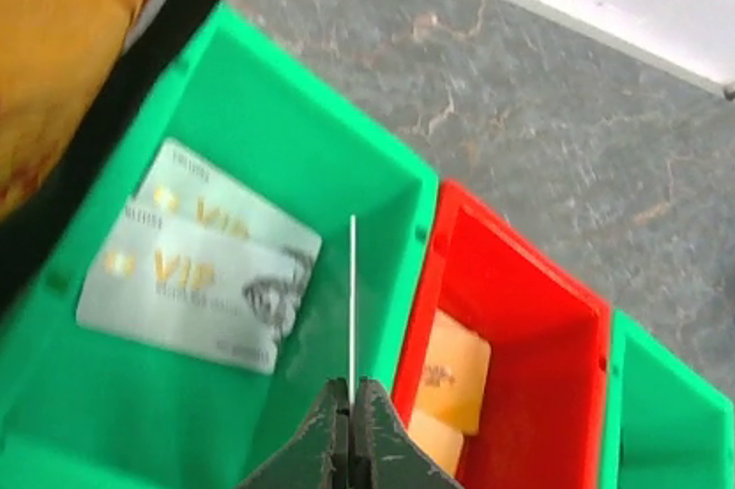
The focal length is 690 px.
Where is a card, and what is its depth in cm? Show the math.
Position in the image: (172, 283)
Edge pixels: (175, 348), (211, 230)
Span in the image = √((211 − 175)² + (348 − 230)²) = 123 px
Actual span ≈ 5.3 cm
Distance from the camera = focal length × actual span / span in the image = 690 × 5.3 / 123 = 29.7 cm
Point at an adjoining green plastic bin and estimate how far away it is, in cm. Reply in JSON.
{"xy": [82, 422], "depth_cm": 25.5}
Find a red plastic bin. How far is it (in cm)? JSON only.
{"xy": [530, 463], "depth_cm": 33.1}
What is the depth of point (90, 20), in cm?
12.9
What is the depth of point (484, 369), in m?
0.384
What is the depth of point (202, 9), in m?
0.172
